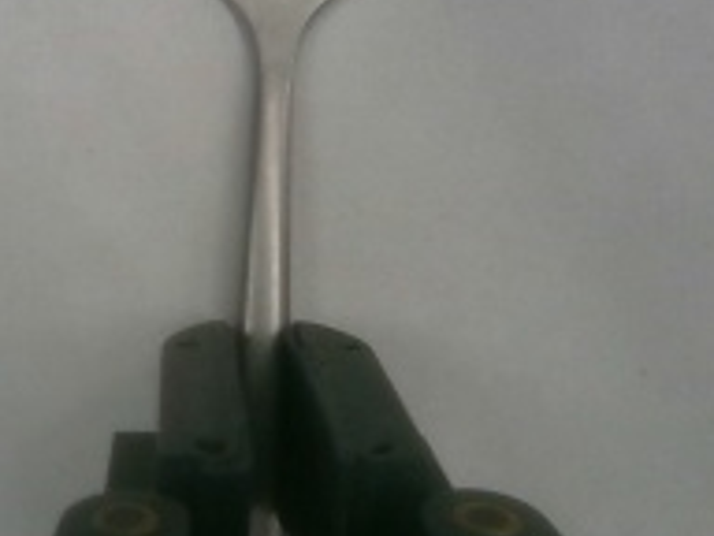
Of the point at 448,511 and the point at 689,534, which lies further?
the point at 689,534

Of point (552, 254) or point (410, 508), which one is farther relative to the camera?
point (552, 254)

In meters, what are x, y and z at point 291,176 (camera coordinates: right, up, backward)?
(-0.009, 0.012, -0.110)

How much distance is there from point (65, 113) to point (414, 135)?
0.05 metres

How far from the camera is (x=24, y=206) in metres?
0.10

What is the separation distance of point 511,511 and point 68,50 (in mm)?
79

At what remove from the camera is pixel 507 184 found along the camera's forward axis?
11.7 centimetres

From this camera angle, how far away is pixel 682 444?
12.2 cm

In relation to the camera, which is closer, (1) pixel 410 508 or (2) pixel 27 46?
(1) pixel 410 508

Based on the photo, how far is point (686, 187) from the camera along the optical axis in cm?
12.2

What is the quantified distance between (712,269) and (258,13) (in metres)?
0.07

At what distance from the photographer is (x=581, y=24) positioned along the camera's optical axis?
119 mm

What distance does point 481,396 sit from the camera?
11.6 centimetres

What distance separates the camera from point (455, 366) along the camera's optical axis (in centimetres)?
11.5

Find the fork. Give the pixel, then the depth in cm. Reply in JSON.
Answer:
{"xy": [265, 236], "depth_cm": 10.6}

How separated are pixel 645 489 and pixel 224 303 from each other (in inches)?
2.57

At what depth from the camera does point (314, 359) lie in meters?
0.09

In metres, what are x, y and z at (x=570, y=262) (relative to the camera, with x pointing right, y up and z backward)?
(0.028, 0.000, -0.119)
